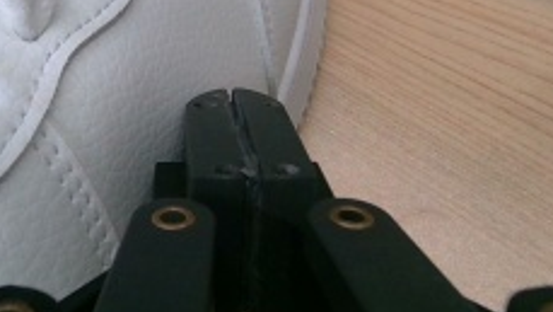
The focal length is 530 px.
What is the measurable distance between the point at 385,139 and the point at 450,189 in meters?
0.02

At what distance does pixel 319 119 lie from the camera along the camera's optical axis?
0.543 feet

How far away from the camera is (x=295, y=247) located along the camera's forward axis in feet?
0.26

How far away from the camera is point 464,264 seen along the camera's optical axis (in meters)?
0.15

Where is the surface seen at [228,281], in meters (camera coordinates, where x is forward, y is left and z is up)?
(0.081, 0.008, -0.019)

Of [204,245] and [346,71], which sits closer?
[204,245]

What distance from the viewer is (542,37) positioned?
0.17 m

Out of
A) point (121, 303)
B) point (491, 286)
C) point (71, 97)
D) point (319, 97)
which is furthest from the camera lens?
point (319, 97)

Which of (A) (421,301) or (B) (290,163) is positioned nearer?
(A) (421,301)

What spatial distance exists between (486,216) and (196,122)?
0.311 ft

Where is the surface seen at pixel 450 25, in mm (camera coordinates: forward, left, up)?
(173, -54, 41)

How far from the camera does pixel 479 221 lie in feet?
0.50

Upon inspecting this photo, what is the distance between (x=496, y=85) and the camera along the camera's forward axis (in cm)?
16.5

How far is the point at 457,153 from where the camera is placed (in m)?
0.16

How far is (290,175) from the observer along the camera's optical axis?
0.265 feet

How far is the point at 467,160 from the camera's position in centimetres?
15.9

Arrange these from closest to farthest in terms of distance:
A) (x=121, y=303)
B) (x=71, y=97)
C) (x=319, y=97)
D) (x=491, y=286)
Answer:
1. (x=121, y=303)
2. (x=71, y=97)
3. (x=491, y=286)
4. (x=319, y=97)

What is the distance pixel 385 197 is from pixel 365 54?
0.152ft

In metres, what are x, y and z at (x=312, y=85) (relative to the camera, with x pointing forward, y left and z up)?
(0.169, -0.011, 0.022)

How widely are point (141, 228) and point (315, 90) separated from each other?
0.11m

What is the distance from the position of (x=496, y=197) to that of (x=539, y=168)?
0.01m

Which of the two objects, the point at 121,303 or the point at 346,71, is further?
the point at 346,71

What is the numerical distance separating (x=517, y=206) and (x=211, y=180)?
0.346 ft
